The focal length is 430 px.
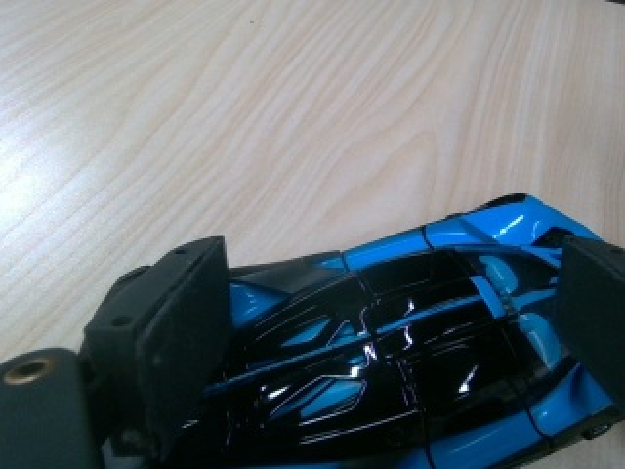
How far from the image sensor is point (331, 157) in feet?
0.574

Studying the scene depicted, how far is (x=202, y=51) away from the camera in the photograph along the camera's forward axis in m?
0.223

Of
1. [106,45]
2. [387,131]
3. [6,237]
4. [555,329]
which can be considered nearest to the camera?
[555,329]

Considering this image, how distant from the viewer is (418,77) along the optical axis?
0.688 feet

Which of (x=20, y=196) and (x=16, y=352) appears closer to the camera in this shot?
(x=16, y=352)

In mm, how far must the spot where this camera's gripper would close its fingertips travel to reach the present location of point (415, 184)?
63

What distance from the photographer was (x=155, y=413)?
6.4cm

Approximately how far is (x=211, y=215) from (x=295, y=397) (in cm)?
8.6

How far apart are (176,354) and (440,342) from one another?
0.053 meters

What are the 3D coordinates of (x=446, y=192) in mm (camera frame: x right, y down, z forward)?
(53, -16, 162)

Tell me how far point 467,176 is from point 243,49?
136 millimetres

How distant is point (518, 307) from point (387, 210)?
0.213ft

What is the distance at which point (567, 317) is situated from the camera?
0.087m

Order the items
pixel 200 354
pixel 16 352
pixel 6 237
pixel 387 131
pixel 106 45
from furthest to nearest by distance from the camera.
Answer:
pixel 106 45 → pixel 387 131 → pixel 6 237 → pixel 16 352 → pixel 200 354

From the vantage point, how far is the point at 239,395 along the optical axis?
89 millimetres

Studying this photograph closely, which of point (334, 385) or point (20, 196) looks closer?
point (334, 385)

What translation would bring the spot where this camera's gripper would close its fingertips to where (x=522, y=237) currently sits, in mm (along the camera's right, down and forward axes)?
(42, -7, 7)

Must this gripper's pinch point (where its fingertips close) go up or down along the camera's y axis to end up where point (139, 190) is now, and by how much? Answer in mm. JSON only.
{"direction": "up", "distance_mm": 24}

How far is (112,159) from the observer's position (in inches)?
6.93

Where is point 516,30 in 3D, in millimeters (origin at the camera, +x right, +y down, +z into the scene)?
(121, -121, 239)

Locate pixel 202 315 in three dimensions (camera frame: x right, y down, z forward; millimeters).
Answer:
(-20, 15, 78)

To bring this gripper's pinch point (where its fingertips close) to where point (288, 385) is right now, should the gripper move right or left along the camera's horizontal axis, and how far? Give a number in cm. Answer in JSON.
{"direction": "left", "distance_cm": 2.5}

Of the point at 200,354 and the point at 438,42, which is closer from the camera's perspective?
the point at 200,354

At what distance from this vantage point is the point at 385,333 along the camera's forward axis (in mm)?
91

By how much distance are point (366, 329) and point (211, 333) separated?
0.107 feet

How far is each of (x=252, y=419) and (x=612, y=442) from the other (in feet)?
0.317

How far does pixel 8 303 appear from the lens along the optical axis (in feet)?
0.452
